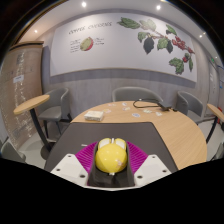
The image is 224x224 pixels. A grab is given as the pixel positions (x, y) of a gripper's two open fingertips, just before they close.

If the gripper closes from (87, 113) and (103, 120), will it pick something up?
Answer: Yes

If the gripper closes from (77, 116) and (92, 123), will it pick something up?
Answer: No

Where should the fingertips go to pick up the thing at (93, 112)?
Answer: [[83, 117], [104, 115]]

